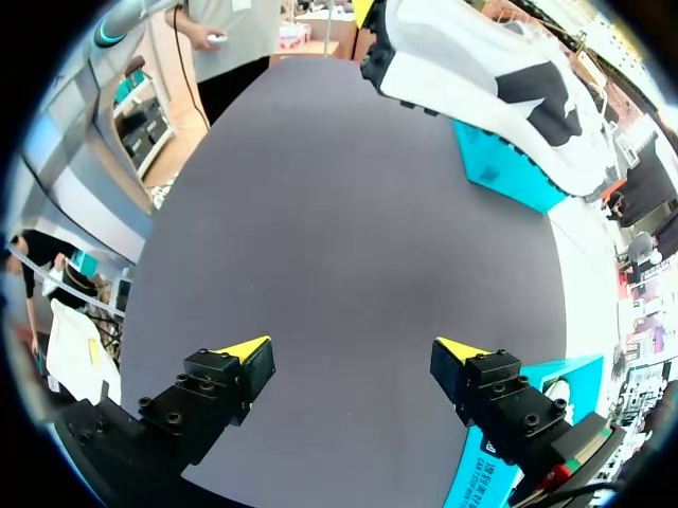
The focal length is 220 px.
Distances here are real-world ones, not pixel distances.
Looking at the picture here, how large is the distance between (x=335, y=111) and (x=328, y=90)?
130 mm

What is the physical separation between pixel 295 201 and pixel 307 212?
0.031 metres

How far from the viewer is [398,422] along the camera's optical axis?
262 millimetres

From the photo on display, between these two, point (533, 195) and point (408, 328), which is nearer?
point (408, 328)

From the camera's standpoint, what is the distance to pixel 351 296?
1.049 ft

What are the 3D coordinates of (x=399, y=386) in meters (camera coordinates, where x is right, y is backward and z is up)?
(0.067, -0.283, -0.184)

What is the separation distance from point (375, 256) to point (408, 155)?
25.8cm

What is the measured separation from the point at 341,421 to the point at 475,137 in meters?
0.618

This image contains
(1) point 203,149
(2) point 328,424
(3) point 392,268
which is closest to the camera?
(2) point 328,424

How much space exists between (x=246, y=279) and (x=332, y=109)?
0.455 meters

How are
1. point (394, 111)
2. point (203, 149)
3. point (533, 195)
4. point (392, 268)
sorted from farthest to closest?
point (394, 111), point (533, 195), point (203, 149), point (392, 268)

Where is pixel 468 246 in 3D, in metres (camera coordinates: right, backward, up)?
(0.216, -0.381, 0.027)

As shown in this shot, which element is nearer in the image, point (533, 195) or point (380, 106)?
point (533, 195)

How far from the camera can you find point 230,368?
0.067 meters

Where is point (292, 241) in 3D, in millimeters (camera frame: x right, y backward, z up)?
(-94, -336, 29)

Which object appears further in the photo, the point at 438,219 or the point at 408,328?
the point at 438,219

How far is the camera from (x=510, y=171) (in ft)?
1.246

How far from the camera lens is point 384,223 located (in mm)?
369

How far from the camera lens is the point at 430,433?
25.8 centimetres

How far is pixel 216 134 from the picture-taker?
0.401m

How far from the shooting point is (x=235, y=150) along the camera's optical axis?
15.24 inches

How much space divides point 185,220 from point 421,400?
50.0 centimetres

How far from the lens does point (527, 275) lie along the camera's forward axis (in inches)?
15.08
